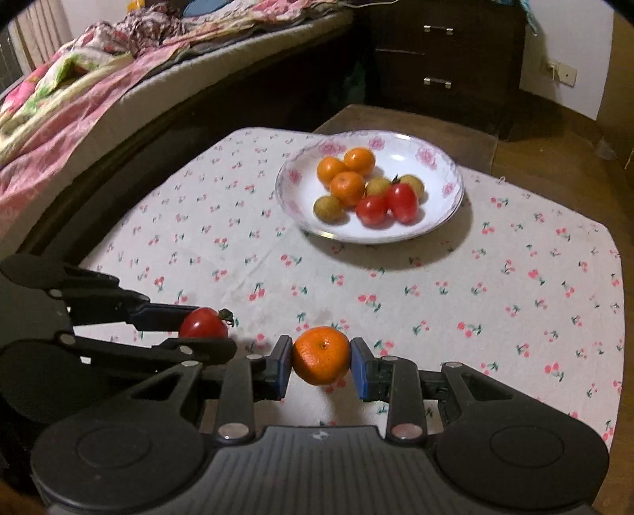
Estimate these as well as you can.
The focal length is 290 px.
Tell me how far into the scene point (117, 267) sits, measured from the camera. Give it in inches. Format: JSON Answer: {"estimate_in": 11}
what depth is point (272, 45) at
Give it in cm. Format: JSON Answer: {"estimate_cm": 49}
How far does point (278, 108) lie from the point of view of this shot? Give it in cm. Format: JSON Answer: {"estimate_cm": 61}
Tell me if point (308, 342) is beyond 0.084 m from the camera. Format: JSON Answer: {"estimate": true}
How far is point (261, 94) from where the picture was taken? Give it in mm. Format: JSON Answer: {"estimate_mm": 539}
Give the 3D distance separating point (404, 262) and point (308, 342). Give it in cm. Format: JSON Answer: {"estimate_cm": 14}
